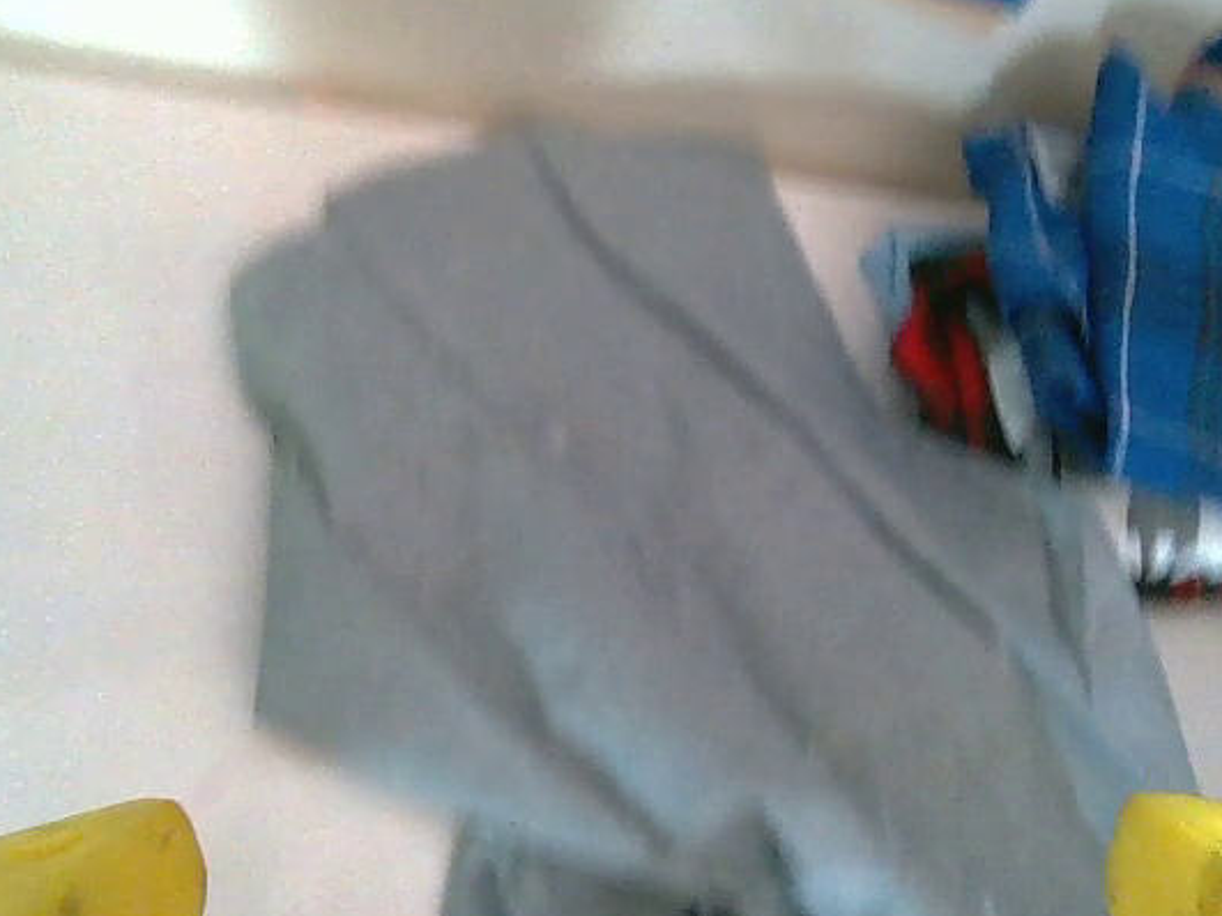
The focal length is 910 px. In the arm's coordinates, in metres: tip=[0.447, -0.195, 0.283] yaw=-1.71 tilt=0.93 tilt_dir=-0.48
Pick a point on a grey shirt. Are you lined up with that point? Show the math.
Grey shirt: pixel (659, 650)
Going straight down, the gripper lands at: (347, 882)
Offset right in the image ≈ 0.119 m
Offset up in the image ≈ 0.093 m
Image right, in the arm's axes = (cos(yaw), sin(yaw)) = (cos(-1.71), sin(-1.71)) = (-0.139, -0.990)
Image up, in the arm's axes = (-sin(yaw), cos(yaw)) = (0.990, -0.139)
Move = offset right * image right + offset up * image up = 0.119 * (-0.139, -0.990) + 0.093 * (0.990, -0.139) = (0.076, -0.131) m
New position = tip + move = (0.447, -0.195) + (0.076, -0.131) = (0.523, -0.326) m
Length of the move = sqrt(0.076^2 + (-0.131)^2) = 0.151 m
Lined up (within 0.02 m)? 0.151 >= 0.02, so no
